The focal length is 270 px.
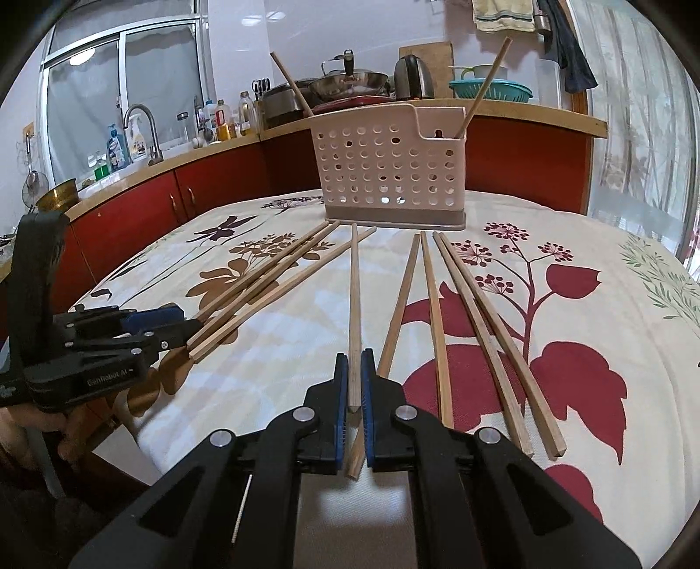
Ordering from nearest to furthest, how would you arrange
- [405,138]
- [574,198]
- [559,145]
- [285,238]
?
[405,138] → [285,238] → [559,145] → [574,198]

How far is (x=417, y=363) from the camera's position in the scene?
14.3 centimetres

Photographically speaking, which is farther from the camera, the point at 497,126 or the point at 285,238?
the point at 497,126

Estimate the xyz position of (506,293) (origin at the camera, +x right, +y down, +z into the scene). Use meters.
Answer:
(0.118, -0.001, 0.183)

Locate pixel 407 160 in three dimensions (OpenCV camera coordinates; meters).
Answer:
(0.058, -0.145, 0.259)

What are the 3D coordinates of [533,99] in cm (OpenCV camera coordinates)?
(66.3, -71.7, 61.1)

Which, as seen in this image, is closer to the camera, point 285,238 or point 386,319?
point 386,319

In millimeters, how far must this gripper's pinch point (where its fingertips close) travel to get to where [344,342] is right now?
37

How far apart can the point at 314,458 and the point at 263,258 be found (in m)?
0.257

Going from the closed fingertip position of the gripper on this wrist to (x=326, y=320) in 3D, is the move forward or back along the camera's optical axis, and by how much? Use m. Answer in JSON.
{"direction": "forward", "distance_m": 0.055}

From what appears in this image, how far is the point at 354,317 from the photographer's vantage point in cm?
18.0

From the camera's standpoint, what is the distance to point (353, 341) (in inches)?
6.34

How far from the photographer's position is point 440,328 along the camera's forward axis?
0.157m

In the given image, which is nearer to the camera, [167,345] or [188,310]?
[167,345]

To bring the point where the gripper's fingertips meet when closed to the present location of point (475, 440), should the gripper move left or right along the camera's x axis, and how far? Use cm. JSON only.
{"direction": "right", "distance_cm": 3.3}

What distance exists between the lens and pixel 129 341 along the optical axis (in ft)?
0.377

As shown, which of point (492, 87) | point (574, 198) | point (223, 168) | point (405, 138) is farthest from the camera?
point (223, 168)

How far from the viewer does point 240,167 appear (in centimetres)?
88.6

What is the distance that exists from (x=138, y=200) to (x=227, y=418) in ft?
2.852

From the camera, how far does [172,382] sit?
0.147 metres

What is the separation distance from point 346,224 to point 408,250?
11.2 cm

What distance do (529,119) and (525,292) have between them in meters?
0.463

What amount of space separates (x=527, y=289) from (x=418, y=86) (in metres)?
0.892

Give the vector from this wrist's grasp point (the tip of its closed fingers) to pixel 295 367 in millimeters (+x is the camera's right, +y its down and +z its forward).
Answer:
(-35, 6, 23)

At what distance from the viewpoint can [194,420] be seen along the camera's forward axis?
123 mm

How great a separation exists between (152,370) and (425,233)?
29.7 centimetres

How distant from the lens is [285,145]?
85.0 centimetres
